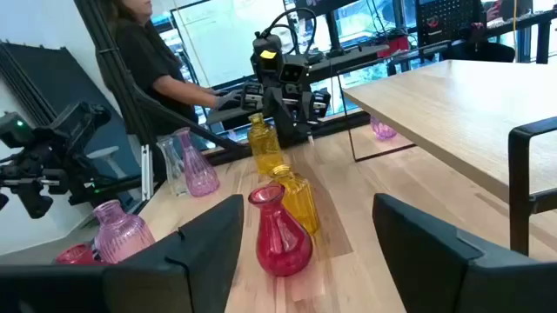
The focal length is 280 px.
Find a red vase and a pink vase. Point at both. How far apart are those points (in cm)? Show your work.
Red vase: pixel (285, 246), depth ~ 31.4 cm
Pink vase: pixel (124, 236), depth ~ 33.9 cm
Gap in the image plane ~ 19.3 cm
Depth gap = 33.9 - 31.4 = 2.5 cm
Total distance = sqrt(gap in the image plane**2 + depth gap**2) = sqrt(19.3**2 + 2.5**2) = 19.5 cm
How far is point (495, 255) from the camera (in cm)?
6.2
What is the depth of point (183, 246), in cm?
6.5
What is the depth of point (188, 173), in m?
0.608
